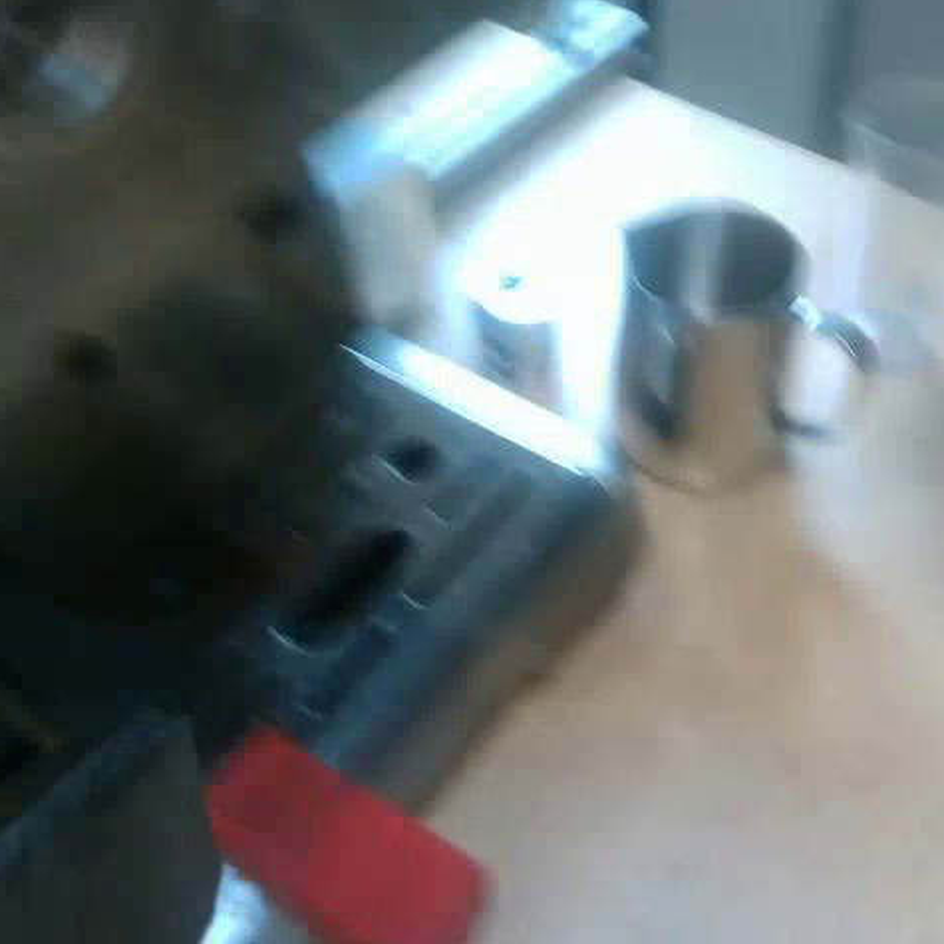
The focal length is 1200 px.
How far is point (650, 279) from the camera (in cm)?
48.5
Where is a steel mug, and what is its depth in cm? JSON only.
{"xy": [730, 386], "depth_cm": 46.4}
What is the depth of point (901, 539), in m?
0.50
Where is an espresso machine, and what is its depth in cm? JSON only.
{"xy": [271, 515], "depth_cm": 41.5}
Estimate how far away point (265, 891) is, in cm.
19.4
